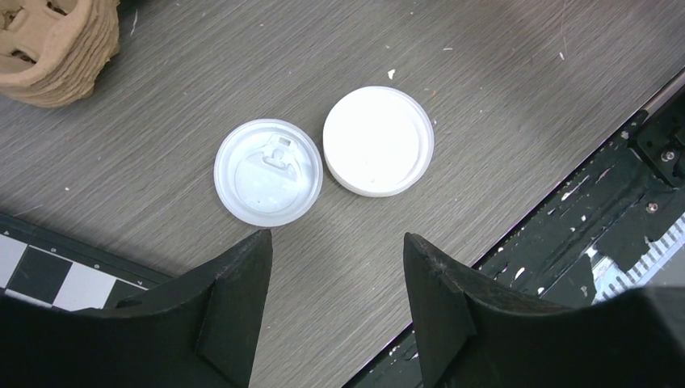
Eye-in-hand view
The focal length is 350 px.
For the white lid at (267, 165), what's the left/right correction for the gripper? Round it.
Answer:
0.06 m to the left.
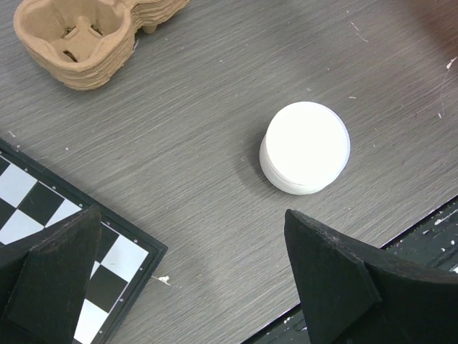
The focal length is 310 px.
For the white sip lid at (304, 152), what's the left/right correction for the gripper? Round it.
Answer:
0.12 m to the right.
